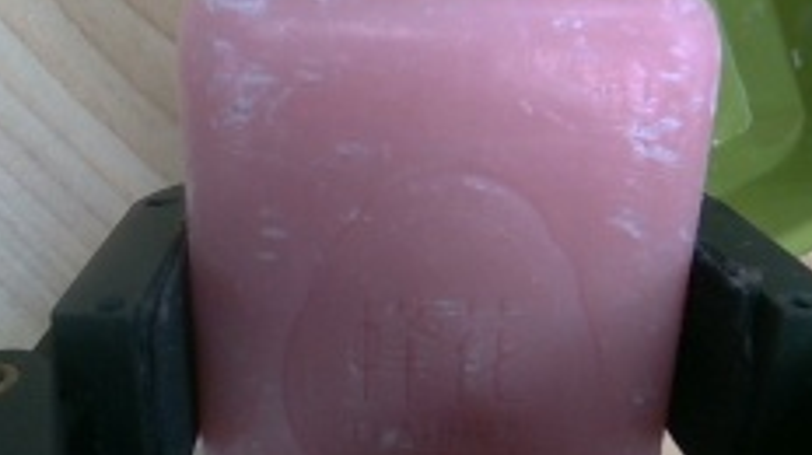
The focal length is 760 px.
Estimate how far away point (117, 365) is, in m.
0.070
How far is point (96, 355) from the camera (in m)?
0.070
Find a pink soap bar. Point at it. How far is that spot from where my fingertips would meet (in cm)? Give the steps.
Where the fingertips would meet: at (436, 257), depth ≈ 11.2 cm
Pink soap bar: at (446, 120), depth ≈ 7.2 cm
Forward = object depth - fingertip depth = 7.2 - 11.2 = -4.0 cm
Right of the fingertips ≈ -0.2 cm
Down from the fingertips ≈ -1.5 cm
Total distance = sqrt(forward^2 + right^2 + down^2) = sqrt((-4.0)^2 + (-0.2)^2 + (-1.5)^2) = 4.3 cm
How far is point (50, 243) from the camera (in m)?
0.165
